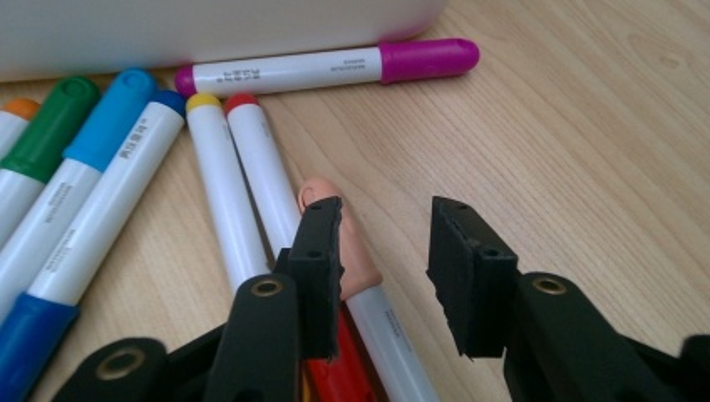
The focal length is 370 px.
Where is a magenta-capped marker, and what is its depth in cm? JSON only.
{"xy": [387, 62], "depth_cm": 16.0}
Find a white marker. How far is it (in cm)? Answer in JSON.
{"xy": [218, 159], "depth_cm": 14.1}
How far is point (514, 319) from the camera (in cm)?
7.1
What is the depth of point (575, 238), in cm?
15.1
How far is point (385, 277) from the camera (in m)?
0.14
